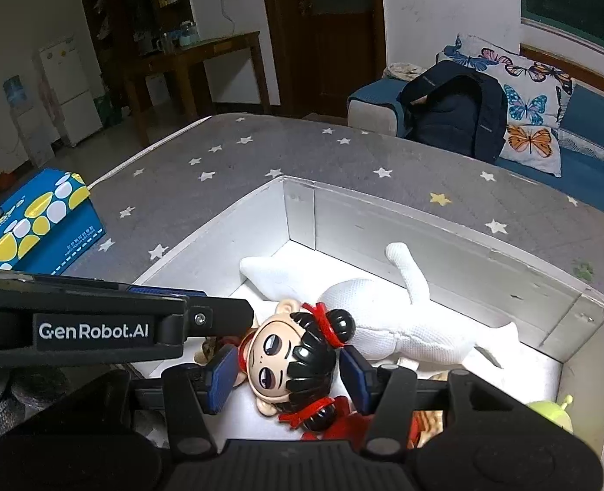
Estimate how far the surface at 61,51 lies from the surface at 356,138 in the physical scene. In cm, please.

422.5 centimeters

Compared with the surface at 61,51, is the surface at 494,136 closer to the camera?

yes

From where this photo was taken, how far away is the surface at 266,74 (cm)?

219.9 centimeters

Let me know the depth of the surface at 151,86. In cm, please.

339.4 centimeters

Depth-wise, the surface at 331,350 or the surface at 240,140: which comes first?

the surface at 331,350

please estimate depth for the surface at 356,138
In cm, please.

47.5 centimeters

